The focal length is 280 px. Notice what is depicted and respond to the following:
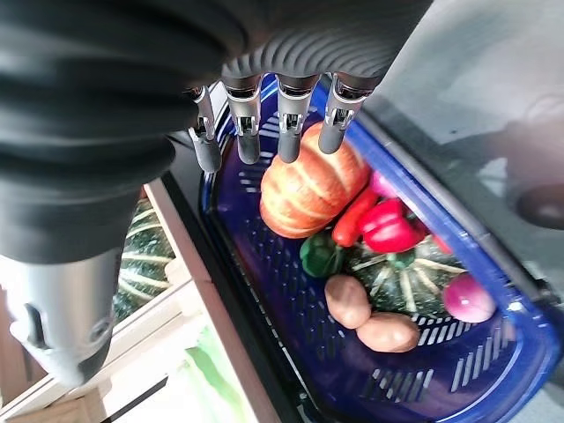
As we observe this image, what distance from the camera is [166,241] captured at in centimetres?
45.4

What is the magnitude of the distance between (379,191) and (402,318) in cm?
21.1

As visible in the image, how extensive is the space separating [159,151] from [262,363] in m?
0.377

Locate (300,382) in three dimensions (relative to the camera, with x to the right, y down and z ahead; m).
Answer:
(0.048, 0.220, 0.394)

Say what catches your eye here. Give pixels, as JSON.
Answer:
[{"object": "dark green striped squash", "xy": [397, 278]}]

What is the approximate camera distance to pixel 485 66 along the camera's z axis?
49.0 cm

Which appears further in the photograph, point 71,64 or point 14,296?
point 14,296

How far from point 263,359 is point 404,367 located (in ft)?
0.682

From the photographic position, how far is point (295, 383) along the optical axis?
389 millimetres

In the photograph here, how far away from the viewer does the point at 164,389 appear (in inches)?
20.22

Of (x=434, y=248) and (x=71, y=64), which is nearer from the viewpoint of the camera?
(x=71, y=64)

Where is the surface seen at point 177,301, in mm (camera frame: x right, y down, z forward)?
(-133, 116, 424)

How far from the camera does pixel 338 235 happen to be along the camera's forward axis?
0.471 metres

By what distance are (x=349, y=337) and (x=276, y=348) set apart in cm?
14.9

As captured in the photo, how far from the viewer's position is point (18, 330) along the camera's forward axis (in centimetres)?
6.7

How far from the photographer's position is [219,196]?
526 millimetres

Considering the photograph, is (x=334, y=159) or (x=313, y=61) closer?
(x=313, y=61)

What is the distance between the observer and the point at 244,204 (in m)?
0.569
